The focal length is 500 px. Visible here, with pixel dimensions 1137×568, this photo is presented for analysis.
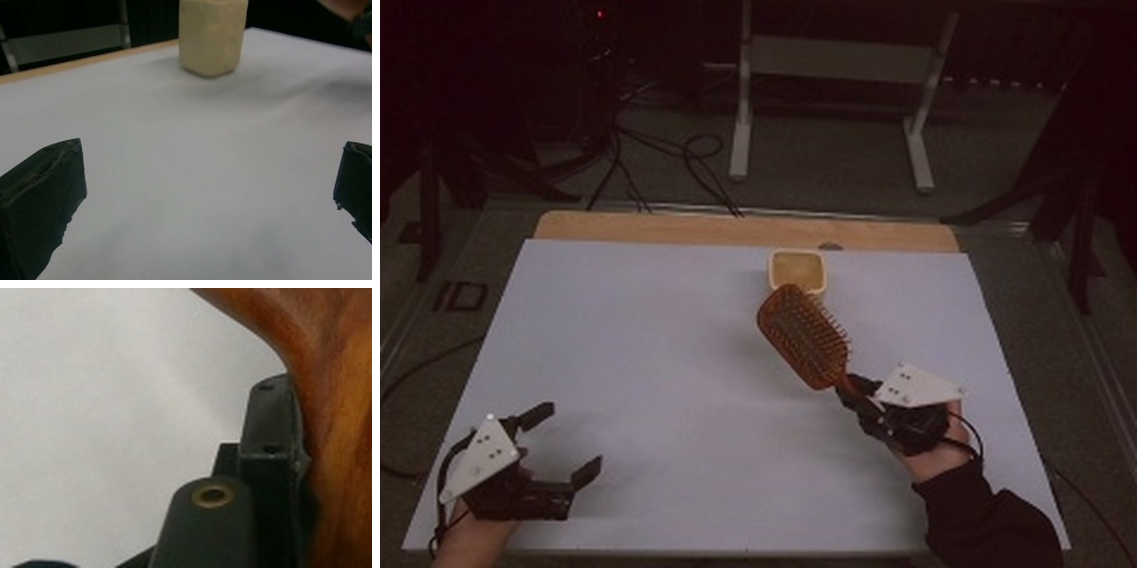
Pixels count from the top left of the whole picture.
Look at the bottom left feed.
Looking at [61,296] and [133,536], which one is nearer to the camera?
[133,536]

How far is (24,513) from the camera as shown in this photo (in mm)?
195

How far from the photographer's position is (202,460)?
207 millimetres

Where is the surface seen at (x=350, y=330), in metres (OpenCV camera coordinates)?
(0.027, -0.016, 0.080)

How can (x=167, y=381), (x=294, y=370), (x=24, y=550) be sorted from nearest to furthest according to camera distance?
(x=294, y=370) → (x=24, y=550) → (x=167, y=381)

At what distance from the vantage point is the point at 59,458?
20.8cm

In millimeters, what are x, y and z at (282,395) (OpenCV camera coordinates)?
(17, -6, 88)

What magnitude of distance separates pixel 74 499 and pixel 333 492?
0.13m

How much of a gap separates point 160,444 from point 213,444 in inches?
0.84

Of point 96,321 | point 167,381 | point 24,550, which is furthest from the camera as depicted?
point 96,321

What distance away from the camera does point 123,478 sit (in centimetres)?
20.3

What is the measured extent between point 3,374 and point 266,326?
174mm

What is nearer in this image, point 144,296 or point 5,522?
point 5,522

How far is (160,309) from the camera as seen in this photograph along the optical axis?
0.26 m

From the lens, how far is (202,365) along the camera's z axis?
0.24 metres

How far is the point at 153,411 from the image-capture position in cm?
22.1

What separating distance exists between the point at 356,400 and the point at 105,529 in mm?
130

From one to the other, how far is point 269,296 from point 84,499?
0.14 m

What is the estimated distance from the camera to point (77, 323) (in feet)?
0.82

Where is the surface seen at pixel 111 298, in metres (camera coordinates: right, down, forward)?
(-0.036, -0.065, 0.261)

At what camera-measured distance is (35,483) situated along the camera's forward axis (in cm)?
20.2

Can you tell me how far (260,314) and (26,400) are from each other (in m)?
0.16
